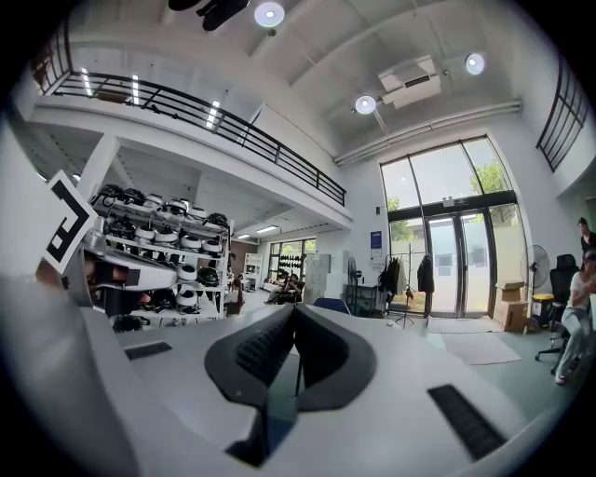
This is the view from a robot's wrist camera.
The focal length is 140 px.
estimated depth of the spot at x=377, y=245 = 3.50m
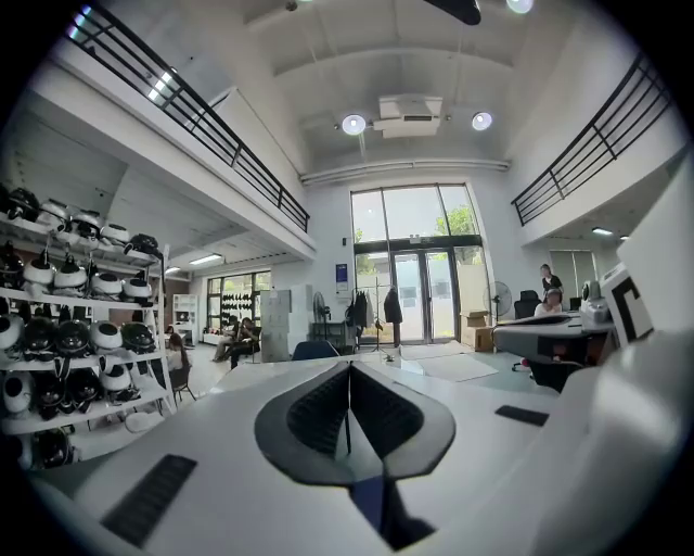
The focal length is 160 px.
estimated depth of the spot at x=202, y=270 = 5.13m
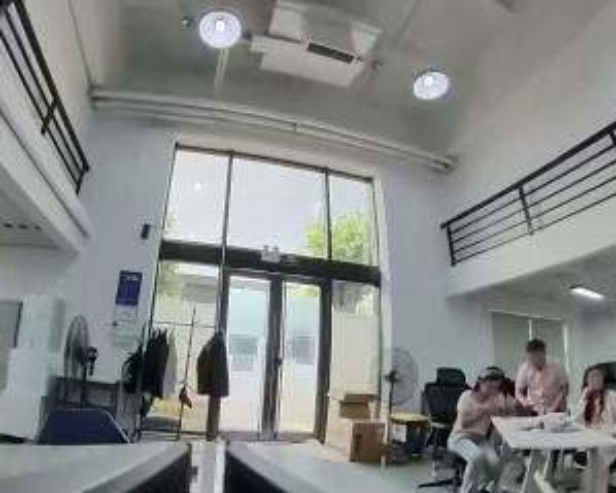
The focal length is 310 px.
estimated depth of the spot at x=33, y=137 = 1.82m
